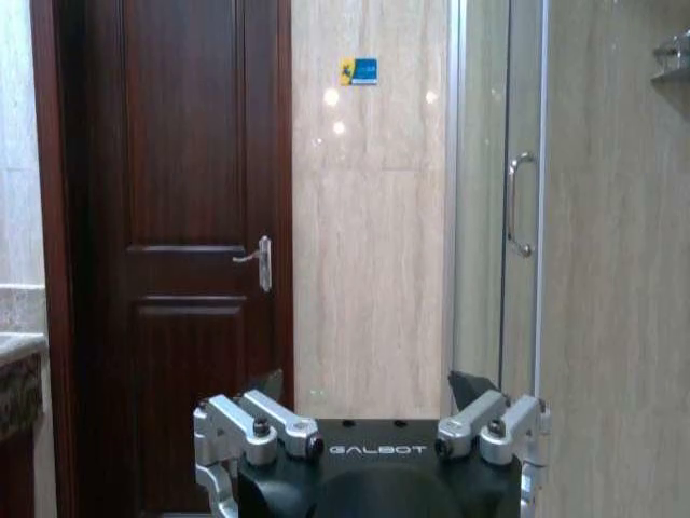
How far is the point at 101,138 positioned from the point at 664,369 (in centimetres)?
206.5

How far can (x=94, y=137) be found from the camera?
124.8cm

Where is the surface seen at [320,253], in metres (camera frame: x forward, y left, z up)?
(1.177, 0.082, 0.024)

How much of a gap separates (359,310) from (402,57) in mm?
641

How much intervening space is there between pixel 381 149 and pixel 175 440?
3.607ft

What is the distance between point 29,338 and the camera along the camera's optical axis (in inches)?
44.72

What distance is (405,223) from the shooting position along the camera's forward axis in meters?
1.18

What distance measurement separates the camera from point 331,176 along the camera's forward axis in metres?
1.17

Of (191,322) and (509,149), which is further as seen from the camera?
(191,322)

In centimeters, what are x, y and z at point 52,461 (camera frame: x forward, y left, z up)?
(120.9, 100.4, -51.3)

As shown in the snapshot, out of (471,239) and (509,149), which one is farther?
(471,239)

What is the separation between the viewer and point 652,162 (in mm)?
1182

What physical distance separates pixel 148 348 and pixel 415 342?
38.09 inches

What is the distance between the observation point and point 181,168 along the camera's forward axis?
125.9cm

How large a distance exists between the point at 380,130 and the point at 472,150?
30.8 centimetres

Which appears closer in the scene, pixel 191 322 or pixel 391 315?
pixel 391 315

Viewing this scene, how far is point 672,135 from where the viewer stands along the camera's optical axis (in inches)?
46.33

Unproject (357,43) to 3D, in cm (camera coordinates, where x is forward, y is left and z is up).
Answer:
(115.4, -4.0, 53.8)

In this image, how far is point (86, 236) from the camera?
124.0 cm

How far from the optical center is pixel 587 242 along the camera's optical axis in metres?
1.19

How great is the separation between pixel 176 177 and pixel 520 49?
1.11m
